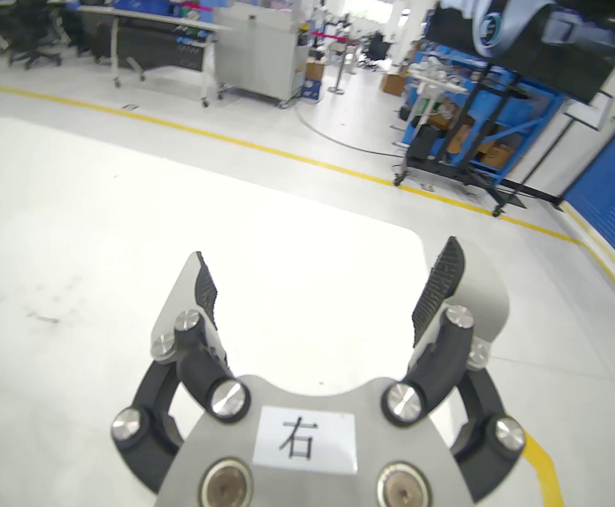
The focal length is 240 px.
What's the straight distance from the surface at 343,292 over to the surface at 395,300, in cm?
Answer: 7.8 cm
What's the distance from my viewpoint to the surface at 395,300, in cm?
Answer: 34.9 cm
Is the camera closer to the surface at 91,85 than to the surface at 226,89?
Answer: Yes
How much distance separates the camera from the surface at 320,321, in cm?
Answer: 30.6 cm
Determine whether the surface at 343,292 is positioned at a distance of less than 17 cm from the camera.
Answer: No
